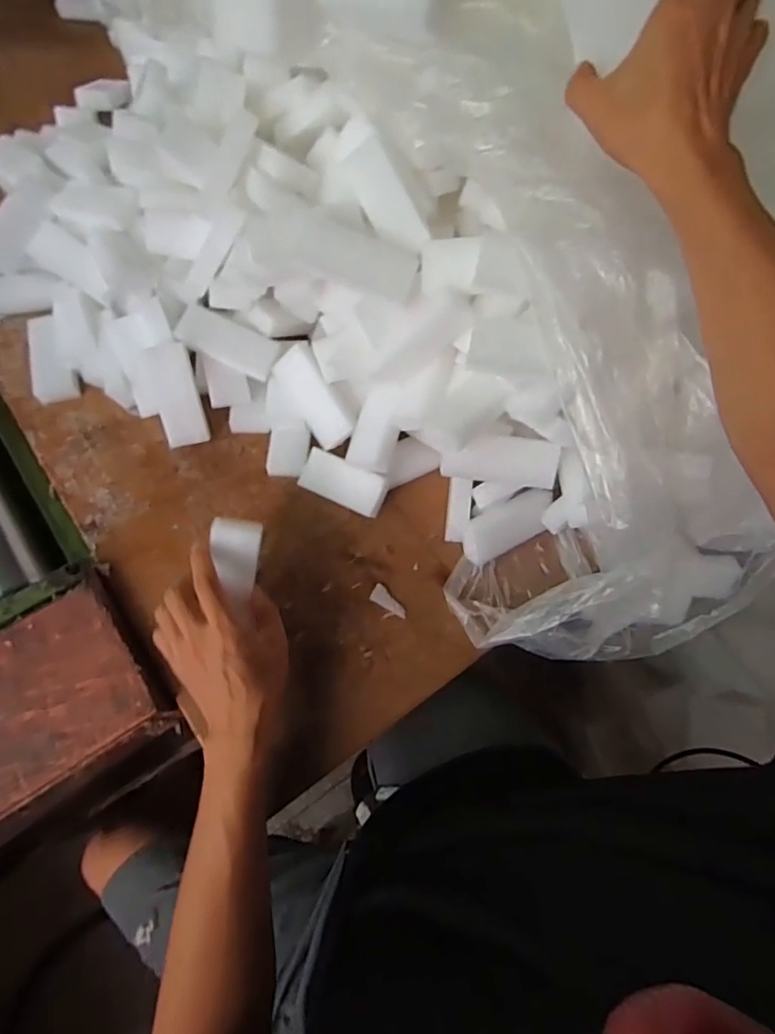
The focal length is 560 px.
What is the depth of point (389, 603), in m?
0.548
